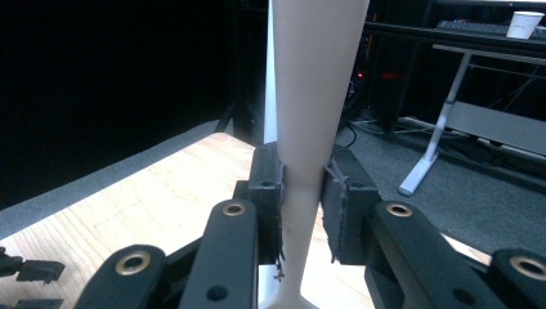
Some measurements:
The distance between the lens and pixel x=133, y=195 is 50.4 cm.
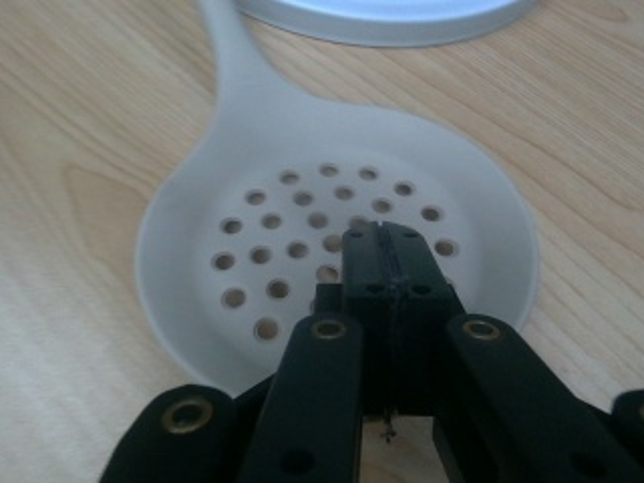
The distance between the lens and pixel x=598, y=180 is 15.8 cm.
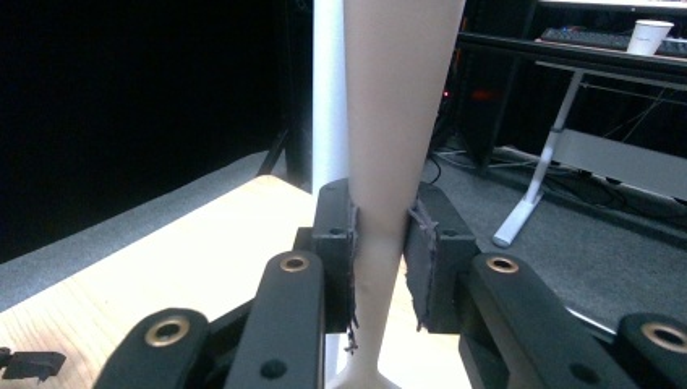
The distance between the lens and pixel x=451, y=183 is 175.1 cm.
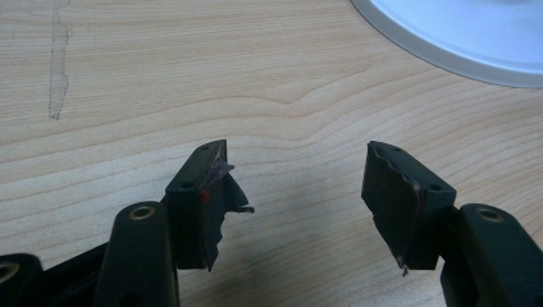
The distance between the lens and pixel x=345, y=160 is 14.5 cm.
